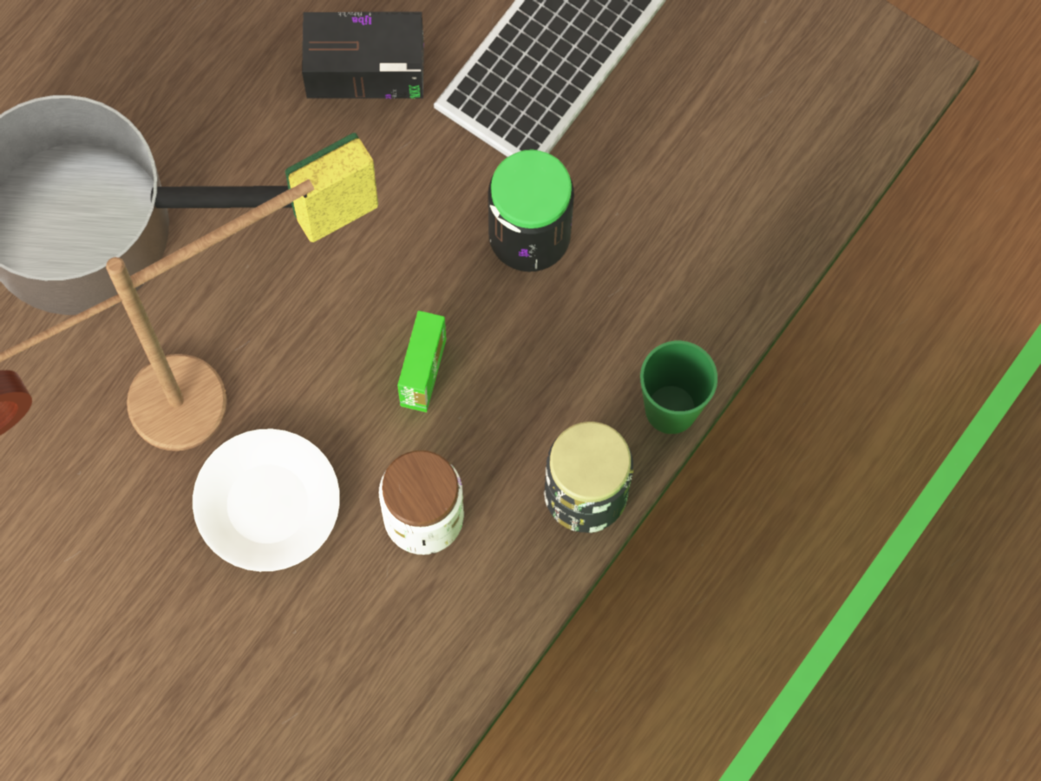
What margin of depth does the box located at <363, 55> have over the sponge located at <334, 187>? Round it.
0.3 metres
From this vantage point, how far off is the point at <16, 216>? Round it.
2.5 metres
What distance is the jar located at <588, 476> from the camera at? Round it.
2.3 metres
